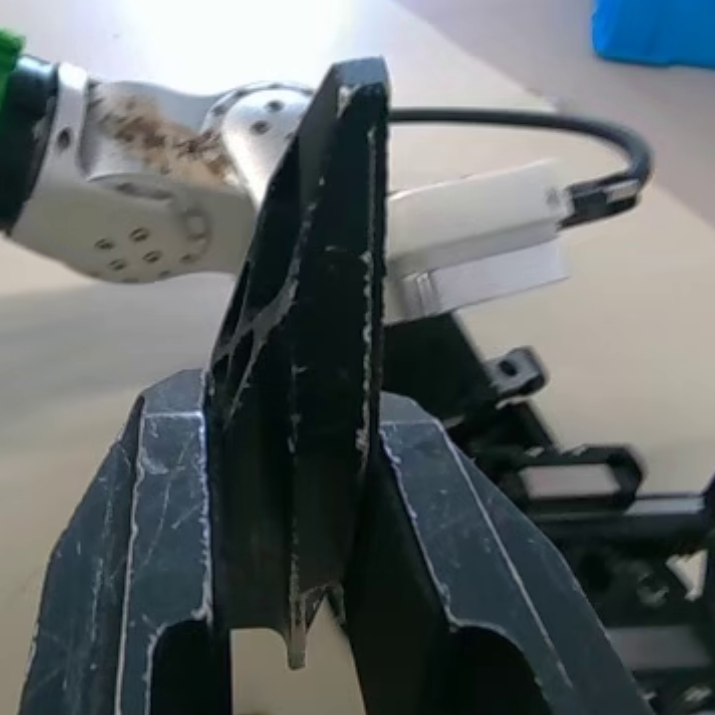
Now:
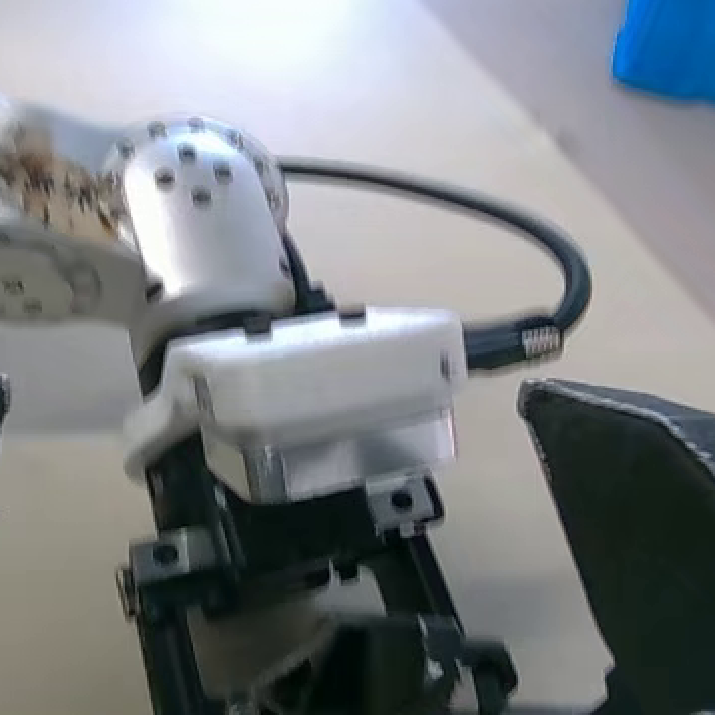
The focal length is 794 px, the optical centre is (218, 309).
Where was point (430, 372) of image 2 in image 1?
[540, 203]
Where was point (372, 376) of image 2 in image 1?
[497, 216]
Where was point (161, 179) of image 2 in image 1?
[256, 127]
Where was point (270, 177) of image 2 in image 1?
hidden
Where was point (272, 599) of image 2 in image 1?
hidden
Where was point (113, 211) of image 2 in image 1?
[218, 159]
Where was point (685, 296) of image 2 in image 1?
[700, 219]
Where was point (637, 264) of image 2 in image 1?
[651, 198]
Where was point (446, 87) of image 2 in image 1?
[448, 75]
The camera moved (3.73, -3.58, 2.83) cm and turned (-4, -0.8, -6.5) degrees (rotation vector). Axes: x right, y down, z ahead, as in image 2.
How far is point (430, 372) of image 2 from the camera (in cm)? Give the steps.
In image 1: (540, 203)
Lens distortion: small
Without the rotation = (540, 203) rotated by (4, 0.8, 6.5) degrees = (570, 184)
Parallax in y = 184 − 372 = -188 px
Pixels from centre = 184 − 309 = -125 px
Depth = (focal length × move down − pixels from centre × move ahead) / parallax = (794 × (-3.58) − (-125) × 2.83) / (-188) = (-2842.52 − (-353.75)) / (-188) = -2488.77 / (-188) = 13.2 cm
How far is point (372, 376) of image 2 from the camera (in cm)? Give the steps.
In image 1: (497, 216)
Lens distortion: small
Without the rotation = (497, 216) rotated by (4, 0.8, 6.5) degrees = (524, 192)
Parallax in y = 192 − 376 = -184 px
Pixels from centre = 192 − 309 = -117 px
Depth = (focal length × move down − pixels from centre × move ahead) / parallax = (794 × (-3.58) − (-117) × 2.83) / (-184) = (-2842.52 − (-331.11)) / (-184) = -2511.41 / (-184) = 13.6 cm
